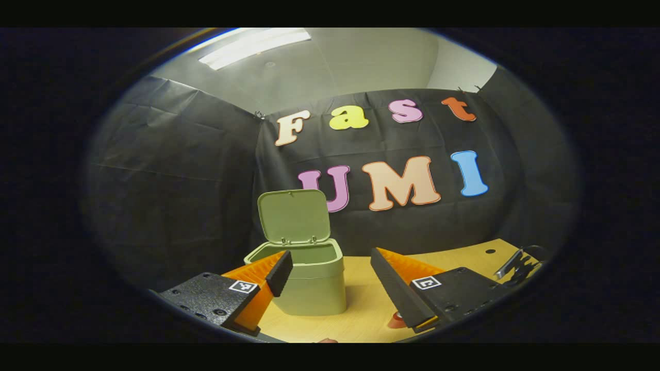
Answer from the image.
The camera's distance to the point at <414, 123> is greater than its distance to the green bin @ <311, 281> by 44.8 cm.
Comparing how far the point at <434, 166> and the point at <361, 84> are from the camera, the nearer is the point at <434, 166>.
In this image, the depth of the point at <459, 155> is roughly 57.5 cm.
